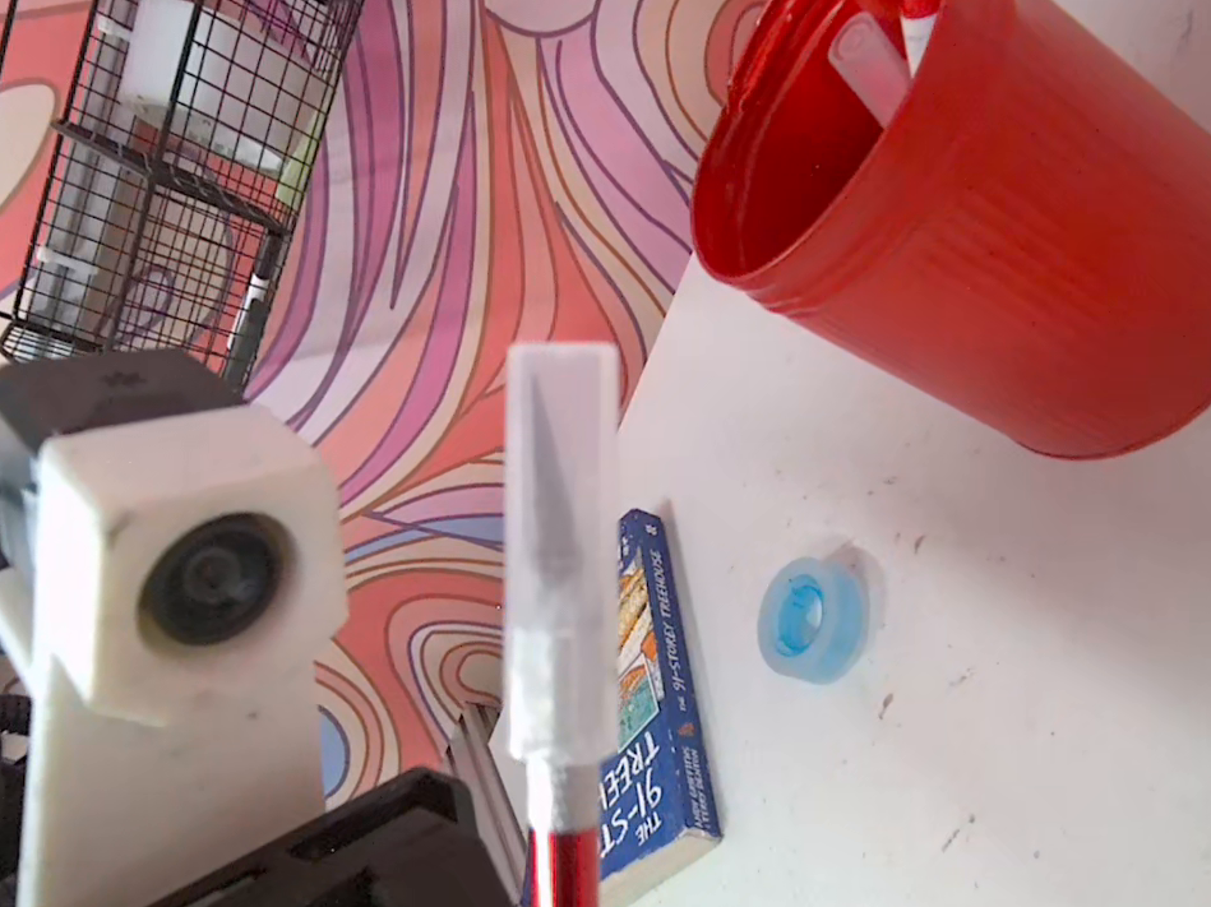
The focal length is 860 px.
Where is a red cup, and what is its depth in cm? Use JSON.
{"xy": [1030, 246], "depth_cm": 22.8}
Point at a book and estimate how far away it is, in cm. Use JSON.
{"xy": [656, 777], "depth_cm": 43.6}
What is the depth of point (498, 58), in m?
0.59
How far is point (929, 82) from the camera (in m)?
0.20
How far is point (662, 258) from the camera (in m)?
0.67
